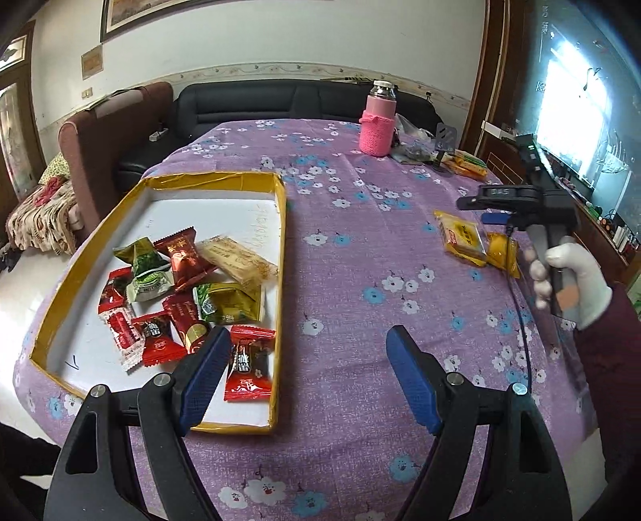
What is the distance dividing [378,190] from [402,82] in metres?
1.591

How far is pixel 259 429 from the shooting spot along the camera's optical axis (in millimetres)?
115

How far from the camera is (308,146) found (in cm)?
54.1

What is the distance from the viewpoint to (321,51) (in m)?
1.227

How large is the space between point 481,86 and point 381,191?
64.22 inches

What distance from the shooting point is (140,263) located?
0.205 m

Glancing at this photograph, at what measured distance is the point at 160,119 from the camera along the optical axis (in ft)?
4.166

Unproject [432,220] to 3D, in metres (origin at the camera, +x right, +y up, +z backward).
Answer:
(0.202, 0.070, -0.361)

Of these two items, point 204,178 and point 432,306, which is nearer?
point 432,306

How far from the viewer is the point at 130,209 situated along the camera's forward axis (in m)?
0.282

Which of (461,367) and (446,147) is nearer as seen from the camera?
(461,367)

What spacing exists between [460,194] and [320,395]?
456 millimetres

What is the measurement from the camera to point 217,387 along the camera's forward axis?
163mm

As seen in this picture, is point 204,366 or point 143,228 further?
point 143,228

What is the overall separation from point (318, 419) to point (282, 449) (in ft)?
0.115

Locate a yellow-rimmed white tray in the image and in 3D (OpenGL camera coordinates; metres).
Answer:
(282,224), at (-0.026, 0.039, -0.245)

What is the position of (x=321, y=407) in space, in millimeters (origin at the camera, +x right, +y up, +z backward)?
(10, -106, -161)

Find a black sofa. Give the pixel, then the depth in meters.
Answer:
(280,104), 1.298 meters

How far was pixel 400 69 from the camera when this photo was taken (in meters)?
1.269
